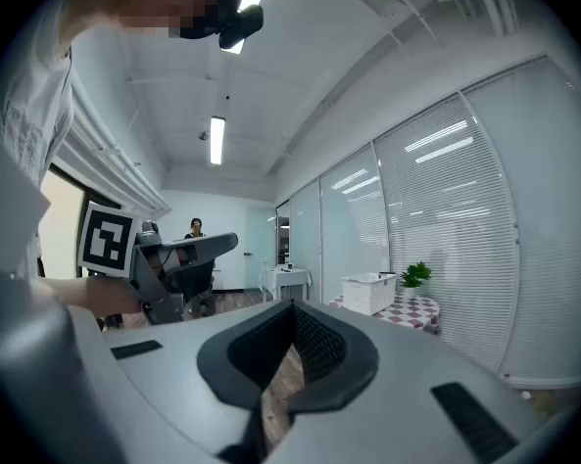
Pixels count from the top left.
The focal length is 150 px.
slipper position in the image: not in frame
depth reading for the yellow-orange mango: not found
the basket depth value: 0.78 m
